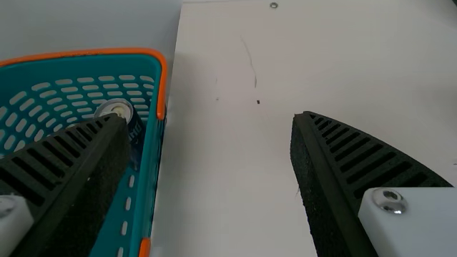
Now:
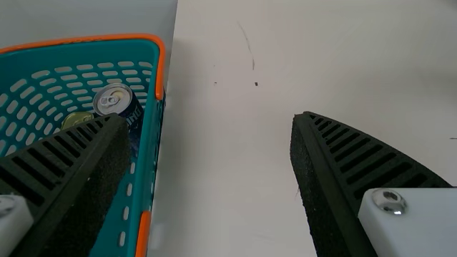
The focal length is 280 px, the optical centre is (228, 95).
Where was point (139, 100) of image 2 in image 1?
[140, 114]
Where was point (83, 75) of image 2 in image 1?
[83, 87]
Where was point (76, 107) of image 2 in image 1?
[76, 118]
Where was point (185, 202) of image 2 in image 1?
[185, 223]
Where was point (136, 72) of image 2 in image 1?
[137, 85]
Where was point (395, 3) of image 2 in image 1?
[398, 20]
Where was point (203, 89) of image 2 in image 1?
[204, 106]
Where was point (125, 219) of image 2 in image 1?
[123, 234]
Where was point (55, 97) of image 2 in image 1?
[55, 109]
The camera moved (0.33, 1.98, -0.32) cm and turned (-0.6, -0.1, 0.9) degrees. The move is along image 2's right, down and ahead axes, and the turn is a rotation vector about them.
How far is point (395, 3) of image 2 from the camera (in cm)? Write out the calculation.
Match in image 1: (398, 20)
Lens distortion: small
Without the rotation = (398, 20) rotated by (0.6, 0.1, -0.9) degrees = (398, 14)
Shift in y = 14 - 3 = 11 px
Pixels from centre = 14 - 95 = -81 px
Depth = (focal length * move down - pixels from centre * move ahead) / shift = (280 * 1.98 - (-81) * (-0.32)) / 11 = (554.4 - 25.92) / 11 = 528.48 / 11 = 48.0 cm
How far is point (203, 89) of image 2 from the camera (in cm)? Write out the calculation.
Match in image 1: (204, 106)
Lens distortion: small
Without the rotation = (204, 106) rotated by (0.6, 0.1, -0.9) degrees = (205, 103)
Shift in y = 103 - 89 = 14 px
Pixels from centre = 103 - 95 = 8 px
Depth = (focal length * move down - pixels from centre * move ahead) / shift = (280 * 1.98 - 8 * (-0.32)) / 14 = (554.4 - (-2.56)) / 14 = 556.96 / 14 = 39.8 cm
